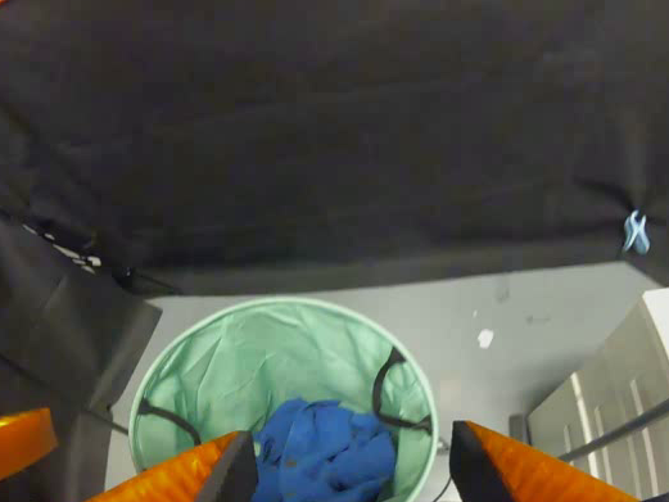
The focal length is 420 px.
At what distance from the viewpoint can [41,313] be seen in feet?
2.892

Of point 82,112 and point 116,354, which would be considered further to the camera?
point 116,354

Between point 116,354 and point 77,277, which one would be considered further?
point 116,354

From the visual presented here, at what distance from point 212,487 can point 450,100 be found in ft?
2.462

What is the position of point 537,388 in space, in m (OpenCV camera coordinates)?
(0.547, 0.416, 0.953)

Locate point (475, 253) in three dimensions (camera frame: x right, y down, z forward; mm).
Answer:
(389, 6, 1084)

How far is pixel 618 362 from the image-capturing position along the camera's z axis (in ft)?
1.485

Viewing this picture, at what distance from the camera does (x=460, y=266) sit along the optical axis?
112.8 centimetres

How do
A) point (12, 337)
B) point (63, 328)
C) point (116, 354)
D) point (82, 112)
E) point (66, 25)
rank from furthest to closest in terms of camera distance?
point (116, 354), point (63, 328), point (12, 337), point (82, 112), point (66, 25)

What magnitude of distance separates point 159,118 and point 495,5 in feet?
2.085

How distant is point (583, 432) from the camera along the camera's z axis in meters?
0.533

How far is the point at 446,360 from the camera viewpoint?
1076 millimetres

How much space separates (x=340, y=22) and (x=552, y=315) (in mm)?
1028

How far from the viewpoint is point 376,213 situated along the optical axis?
0.944 metres

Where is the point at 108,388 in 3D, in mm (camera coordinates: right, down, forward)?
(-744, 502, 1130)

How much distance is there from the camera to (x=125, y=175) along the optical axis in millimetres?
796

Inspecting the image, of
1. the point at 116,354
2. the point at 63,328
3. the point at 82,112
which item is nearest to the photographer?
the point at 82,112

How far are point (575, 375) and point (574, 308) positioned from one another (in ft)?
1.788

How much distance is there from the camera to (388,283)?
118.9 centimetres

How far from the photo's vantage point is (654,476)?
298 millimetres

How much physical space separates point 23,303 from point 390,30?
107.4cm

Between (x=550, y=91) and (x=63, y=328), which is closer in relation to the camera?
(x=550, y=91)

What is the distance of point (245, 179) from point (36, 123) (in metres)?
0.486
